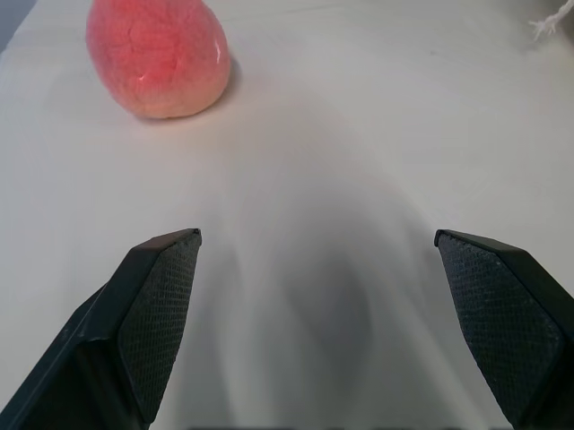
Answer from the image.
(1) For the spot at <317, 356> and the spot at <117, 396>, which is farther from the camera?
Solution: The spot at <317, 356>.
(2) In this image, which is closer: the spot at <398, 219> or the spot at <158, 251>?
Solution: The spot at <158, 251>.
(3) I'm trying to figure out if the spot at <538, 388> or the spot at <225, 356> is closer to the camera. Which?
Solution: The spot at <538, 388>.
(4) Looking at this photo, what's the depth of the spot at <514, 318> in centimetres? A rough figure will do.
Solution: 7 cm.
